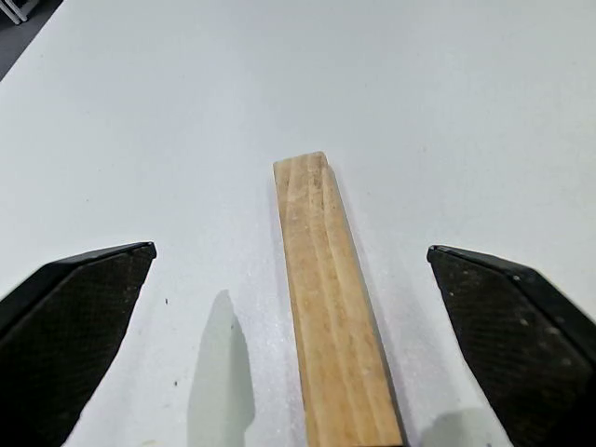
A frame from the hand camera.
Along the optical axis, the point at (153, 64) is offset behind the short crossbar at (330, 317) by 13 cm.
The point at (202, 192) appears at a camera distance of 15 cm.
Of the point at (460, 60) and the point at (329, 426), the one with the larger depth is the point at (460, 60).
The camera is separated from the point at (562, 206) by 11 cm.
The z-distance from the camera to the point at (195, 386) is 11 cm.
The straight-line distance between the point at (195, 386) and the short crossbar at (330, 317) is 6 cm.
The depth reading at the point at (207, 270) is 13 cm.
